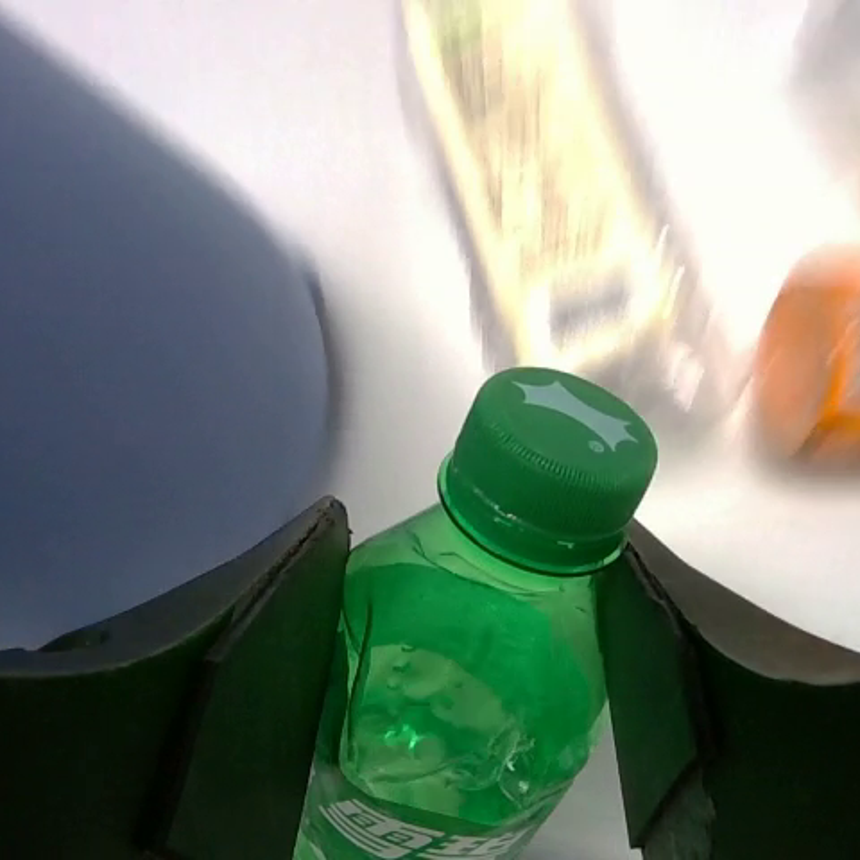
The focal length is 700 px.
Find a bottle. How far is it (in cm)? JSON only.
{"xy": [468, 694], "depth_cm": 10.7}
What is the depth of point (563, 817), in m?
0.294
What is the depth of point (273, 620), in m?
0.099
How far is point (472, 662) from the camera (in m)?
0.107
